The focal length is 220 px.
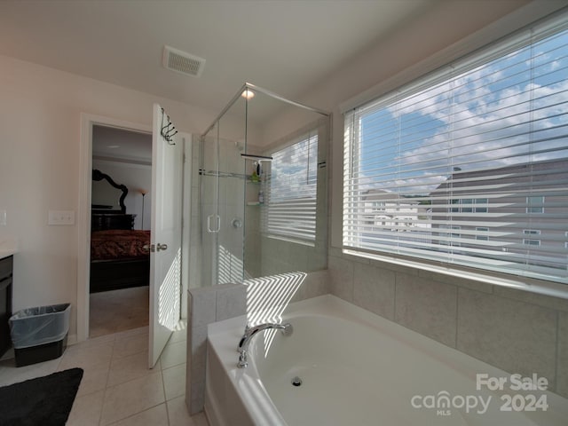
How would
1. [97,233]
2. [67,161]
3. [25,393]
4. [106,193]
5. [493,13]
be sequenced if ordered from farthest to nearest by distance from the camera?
[106,193], [97,233], [67,161], [25,393], [493,13]

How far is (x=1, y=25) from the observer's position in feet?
4.89

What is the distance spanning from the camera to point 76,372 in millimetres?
1652

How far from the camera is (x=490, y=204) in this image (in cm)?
110

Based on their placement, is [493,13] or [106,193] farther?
[106,193]

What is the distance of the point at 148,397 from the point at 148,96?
2593mm

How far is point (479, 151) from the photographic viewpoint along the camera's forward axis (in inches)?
44.4

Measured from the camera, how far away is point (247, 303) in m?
1.51

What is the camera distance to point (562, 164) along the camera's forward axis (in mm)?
920

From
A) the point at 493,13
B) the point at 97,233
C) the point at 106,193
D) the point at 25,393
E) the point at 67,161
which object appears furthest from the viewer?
the point at 106,193

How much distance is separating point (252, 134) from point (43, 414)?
234 centimetres

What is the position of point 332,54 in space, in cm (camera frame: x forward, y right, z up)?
(173, 37, 122)

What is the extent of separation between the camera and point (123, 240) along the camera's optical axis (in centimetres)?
363

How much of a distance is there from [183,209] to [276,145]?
1.24 meters

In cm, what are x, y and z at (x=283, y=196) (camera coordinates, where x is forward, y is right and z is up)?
(244, 0, 18)

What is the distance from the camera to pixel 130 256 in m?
3.49

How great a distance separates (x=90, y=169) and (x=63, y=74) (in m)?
0.82

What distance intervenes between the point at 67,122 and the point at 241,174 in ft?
5.21

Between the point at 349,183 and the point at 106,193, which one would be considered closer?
the point at 349,183

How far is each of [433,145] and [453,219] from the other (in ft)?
1.45

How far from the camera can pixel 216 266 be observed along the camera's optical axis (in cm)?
217

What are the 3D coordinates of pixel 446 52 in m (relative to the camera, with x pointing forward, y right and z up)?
(1.21, 0.88, 0.87)
